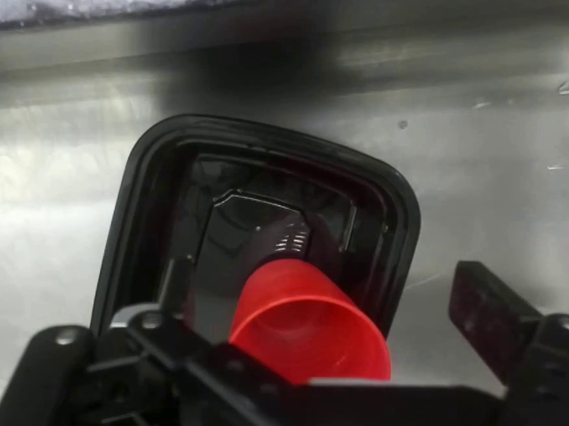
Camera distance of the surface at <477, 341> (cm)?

15.2 centimeters.

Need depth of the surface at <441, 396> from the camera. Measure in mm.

96 millimeters.

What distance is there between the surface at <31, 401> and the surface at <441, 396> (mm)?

77 millimeters.

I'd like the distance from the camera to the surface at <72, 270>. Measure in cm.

29.9 centimeters.

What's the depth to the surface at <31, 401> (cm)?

8.3 centimeters.

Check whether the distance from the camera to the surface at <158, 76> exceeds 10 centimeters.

Yes.

